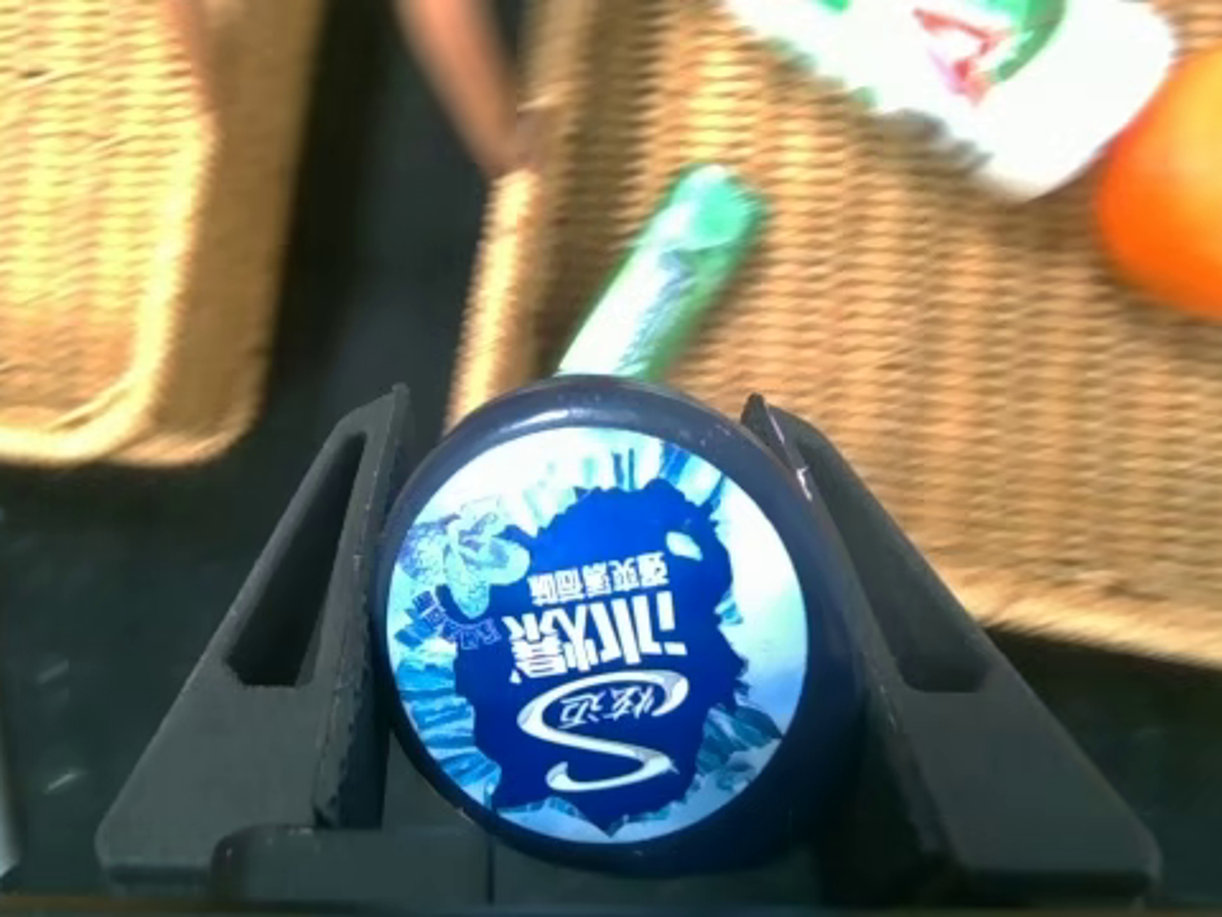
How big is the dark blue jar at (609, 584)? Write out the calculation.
Actual span ≈ 4.8 cm
Edge pixels: (588, 377), (640, 869)
Span in the image = sqrt((640 - 588)^2 + (869 - 377)^2) = 495 px
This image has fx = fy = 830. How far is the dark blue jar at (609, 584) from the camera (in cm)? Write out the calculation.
Distance = focal length * actual span / span in the image = 830 * 4.8 / 495 = 8.0 cm
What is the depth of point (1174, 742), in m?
0.250
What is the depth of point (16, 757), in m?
0.278
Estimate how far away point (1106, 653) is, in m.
0.253
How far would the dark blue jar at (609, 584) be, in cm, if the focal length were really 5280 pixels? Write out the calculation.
Distance = focal length * actual span / span in the image = 5280 * 4.8 / 495 = 51.2 cm
